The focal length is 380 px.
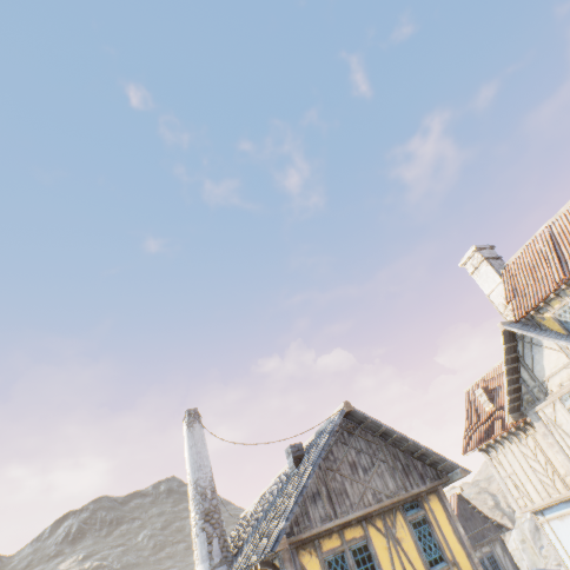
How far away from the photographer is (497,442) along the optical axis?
16933 millimetres

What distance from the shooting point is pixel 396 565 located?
10452 millimetres

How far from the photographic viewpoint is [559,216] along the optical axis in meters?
15.0

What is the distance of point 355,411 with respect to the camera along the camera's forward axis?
12.3m

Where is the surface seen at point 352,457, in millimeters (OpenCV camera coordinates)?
(2193, 5439, 11900)

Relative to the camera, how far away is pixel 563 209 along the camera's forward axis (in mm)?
14927

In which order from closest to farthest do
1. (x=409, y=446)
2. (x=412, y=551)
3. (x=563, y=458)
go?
(x=412, y=551)
(x=409, y=446)
(x=563, y=458)

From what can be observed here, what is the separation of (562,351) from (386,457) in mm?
7596

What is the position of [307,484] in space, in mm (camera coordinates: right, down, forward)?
(672, 5369, 10275)

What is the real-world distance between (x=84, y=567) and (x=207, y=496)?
88.1m

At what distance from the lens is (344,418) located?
12676 millimetres

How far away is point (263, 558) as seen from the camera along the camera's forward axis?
31.0 ft

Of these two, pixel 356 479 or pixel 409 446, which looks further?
pixel 409 446

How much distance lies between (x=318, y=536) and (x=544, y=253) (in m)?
13.4

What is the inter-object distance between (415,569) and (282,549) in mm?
4211

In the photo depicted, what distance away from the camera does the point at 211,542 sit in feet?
44.7

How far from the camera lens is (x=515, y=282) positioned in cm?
1594

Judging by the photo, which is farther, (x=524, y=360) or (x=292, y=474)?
(x=524, y=360)

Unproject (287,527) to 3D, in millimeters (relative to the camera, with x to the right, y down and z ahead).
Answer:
(133, 6338, 10081)

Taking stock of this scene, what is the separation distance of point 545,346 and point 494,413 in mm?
5606

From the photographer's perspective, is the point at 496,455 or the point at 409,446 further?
the point at 496,455

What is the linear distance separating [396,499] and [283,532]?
399 cm

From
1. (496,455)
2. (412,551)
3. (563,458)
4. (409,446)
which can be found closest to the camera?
(412,551)
